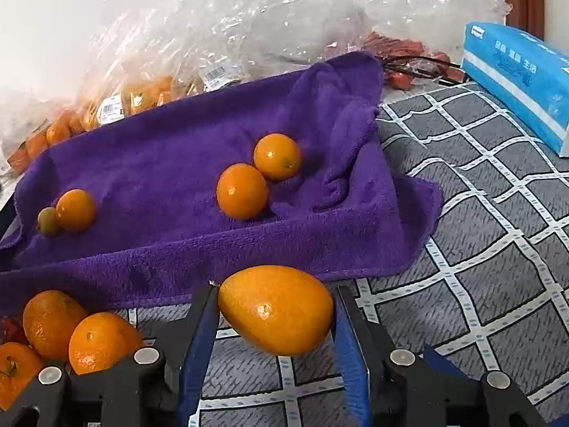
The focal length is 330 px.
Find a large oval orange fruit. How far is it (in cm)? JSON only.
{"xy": [275, 309], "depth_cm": 10.0}
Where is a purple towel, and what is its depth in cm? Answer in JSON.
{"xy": [183, 167], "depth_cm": 26.9}
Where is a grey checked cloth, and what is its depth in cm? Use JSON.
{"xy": [537, 253], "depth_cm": 12.0}
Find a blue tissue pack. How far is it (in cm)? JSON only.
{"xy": [542, 87], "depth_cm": 17.2}
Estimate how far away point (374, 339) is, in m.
0.08
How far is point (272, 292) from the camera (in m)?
0.10
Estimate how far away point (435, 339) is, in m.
0.12
